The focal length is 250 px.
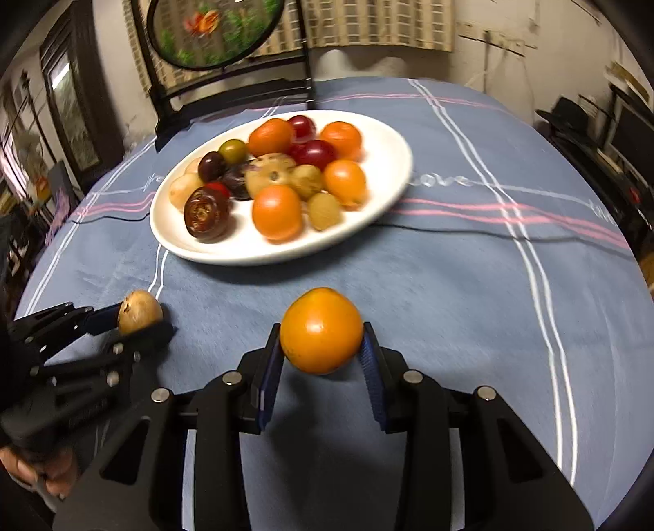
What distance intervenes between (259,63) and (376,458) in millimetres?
576

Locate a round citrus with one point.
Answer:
[322, 330]

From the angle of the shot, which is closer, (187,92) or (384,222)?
(384,222)

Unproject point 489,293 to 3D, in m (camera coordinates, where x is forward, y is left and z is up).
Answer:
(0.139, -0.108, -0.018)

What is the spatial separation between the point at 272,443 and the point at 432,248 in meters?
0.16

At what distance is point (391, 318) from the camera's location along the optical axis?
0.463ft

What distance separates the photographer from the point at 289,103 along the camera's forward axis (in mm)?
443

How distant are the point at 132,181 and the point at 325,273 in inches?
16.08

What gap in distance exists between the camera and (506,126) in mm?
285

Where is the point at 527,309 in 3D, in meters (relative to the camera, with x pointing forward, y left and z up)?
(0.127, -0.137, -0.029)

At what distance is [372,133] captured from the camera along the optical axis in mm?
243

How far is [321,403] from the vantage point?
0.12 m

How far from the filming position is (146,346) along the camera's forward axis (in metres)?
0.12

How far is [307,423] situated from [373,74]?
3.840ft

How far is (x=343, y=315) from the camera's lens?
0.350ft

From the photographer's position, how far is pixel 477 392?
0.209ft

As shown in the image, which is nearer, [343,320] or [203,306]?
[343,320]

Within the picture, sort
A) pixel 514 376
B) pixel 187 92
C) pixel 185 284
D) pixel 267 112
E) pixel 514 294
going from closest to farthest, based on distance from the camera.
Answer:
pixel 514 376 < pixel 514 294 < pixel 185 284 < pixel 267 112 < pixel 187 92
